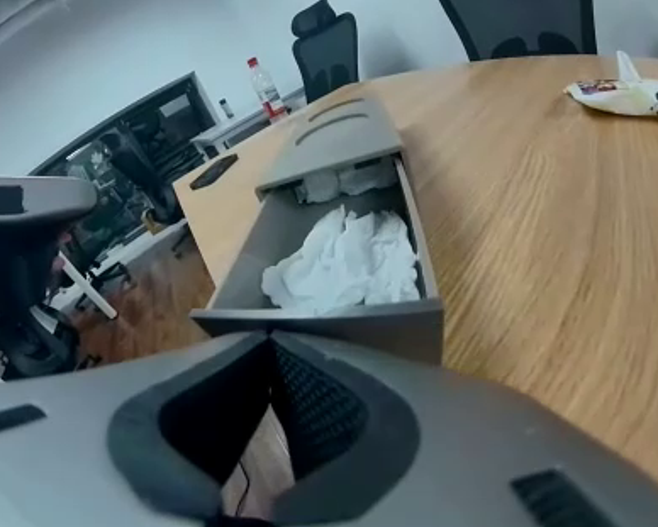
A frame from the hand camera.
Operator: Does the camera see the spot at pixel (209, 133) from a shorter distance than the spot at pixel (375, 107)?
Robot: No
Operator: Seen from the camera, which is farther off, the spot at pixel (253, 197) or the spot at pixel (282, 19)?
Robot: The farther one is the spot at pixel (282, 19).
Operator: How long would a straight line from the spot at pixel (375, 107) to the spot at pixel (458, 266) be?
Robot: About 20cm apart.
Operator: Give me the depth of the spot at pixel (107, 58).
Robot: About 129cm from the camera.
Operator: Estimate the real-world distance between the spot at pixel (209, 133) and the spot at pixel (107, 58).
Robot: My estimate is 132cm.
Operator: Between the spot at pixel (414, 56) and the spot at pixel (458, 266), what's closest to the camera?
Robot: Should be the spot at pixel (458, 266).
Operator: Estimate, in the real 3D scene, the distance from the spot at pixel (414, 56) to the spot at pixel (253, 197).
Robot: About 163cm.
